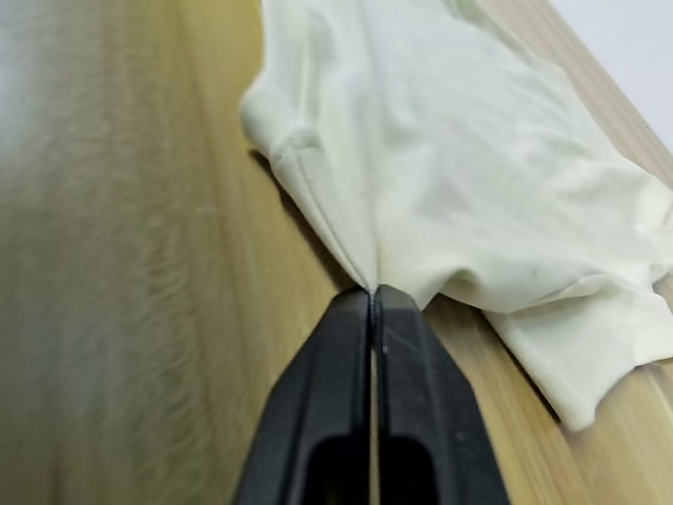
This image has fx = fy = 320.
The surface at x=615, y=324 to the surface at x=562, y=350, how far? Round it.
It's about 6 centimeters.
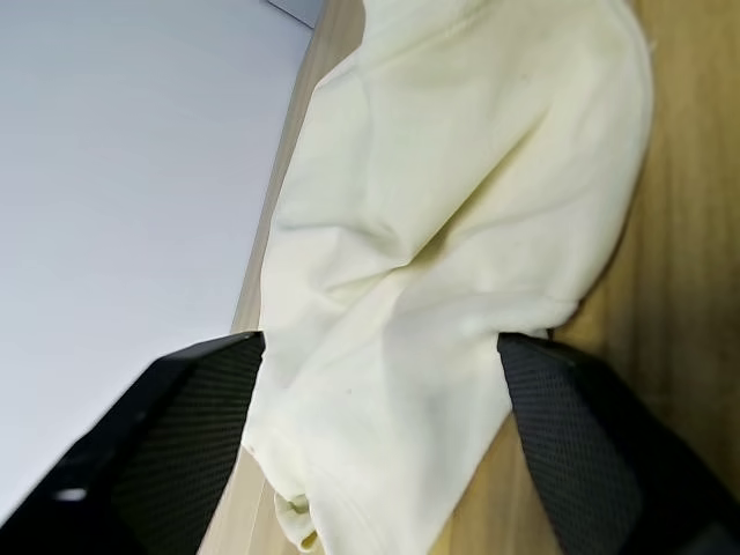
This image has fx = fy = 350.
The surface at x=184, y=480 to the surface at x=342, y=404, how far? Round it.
It's about 8 centimeters.
